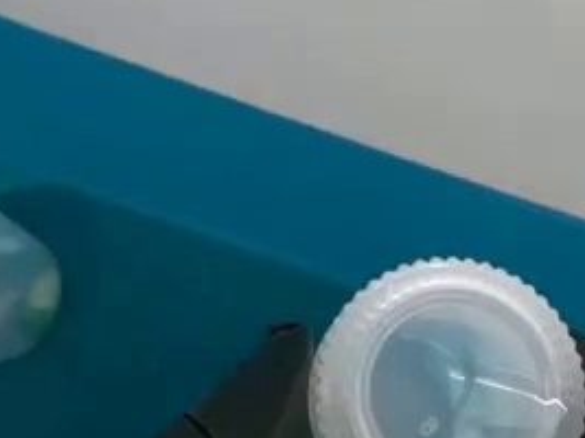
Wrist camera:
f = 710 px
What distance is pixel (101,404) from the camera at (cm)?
17.0 centimetres.

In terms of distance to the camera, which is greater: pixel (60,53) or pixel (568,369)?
Pixel (60,53).

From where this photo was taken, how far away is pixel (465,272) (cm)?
I'd say 8.3 centimetres.

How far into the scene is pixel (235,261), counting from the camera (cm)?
17.6 centimetres from the camera.

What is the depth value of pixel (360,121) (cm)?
It's roughly 18.5 centimetres from the lens.

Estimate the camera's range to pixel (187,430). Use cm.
Its depth is about 7.4 centimetres.

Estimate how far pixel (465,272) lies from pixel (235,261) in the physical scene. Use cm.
That's roughly 9.9 centimetres.

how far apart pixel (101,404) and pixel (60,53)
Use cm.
They're about 8.1 centimetres apart.

